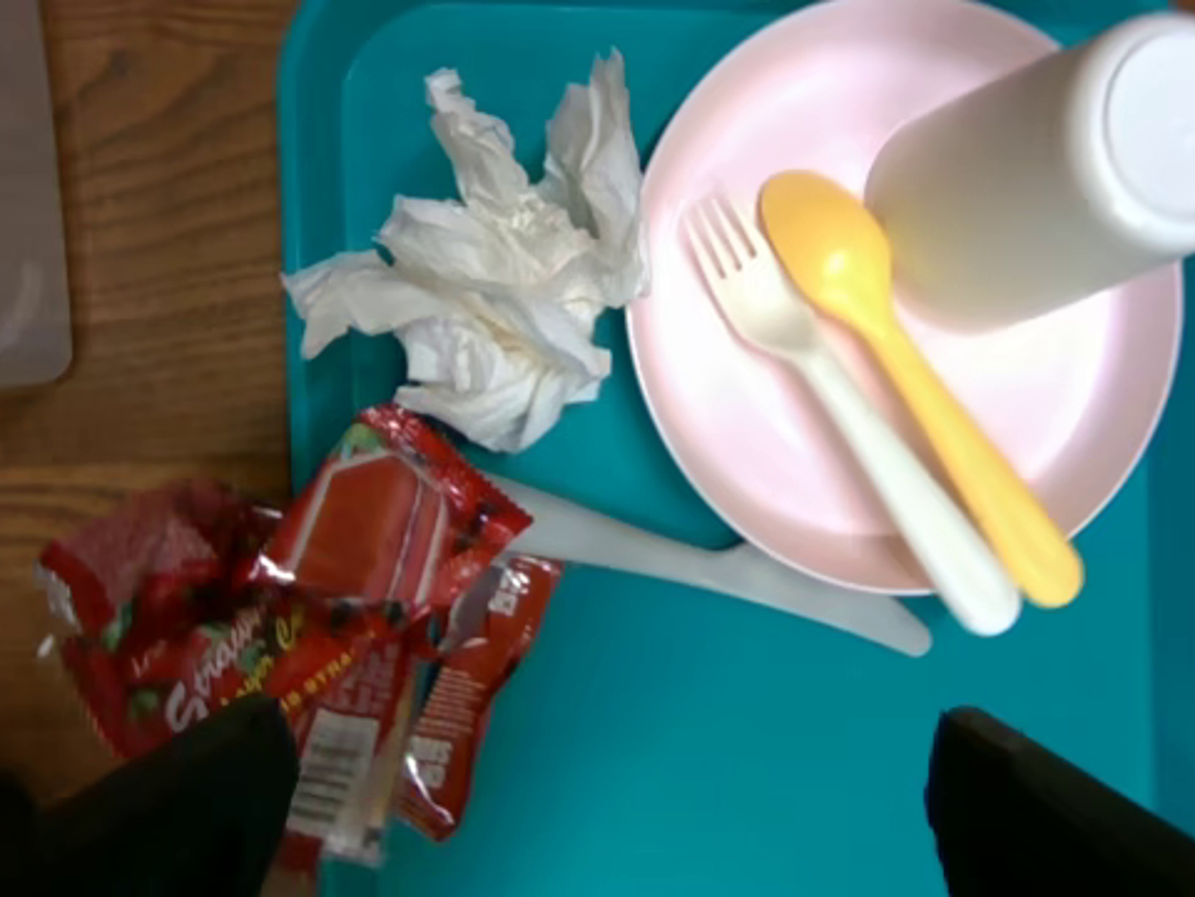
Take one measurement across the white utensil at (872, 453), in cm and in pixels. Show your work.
Actual span: about 15.9 cm
Endpoints: (696, 206), (1000, 632)
Span in pixels = sqrt((1000 - 696)^2 + (632 - 206)^2) = 523 px
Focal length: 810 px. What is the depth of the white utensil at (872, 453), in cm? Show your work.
Distance = focal length * actual span / span in pixels = 810 * 15.9 / 523 = 24.6 cm
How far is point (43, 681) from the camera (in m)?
0.236
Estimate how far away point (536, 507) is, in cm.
24.5
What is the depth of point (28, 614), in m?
0.235
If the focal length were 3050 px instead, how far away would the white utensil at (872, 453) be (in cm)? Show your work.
Distance = focal length * actual span / span in pixels = 3050 * 15.9 / 523 = 92.7 cm
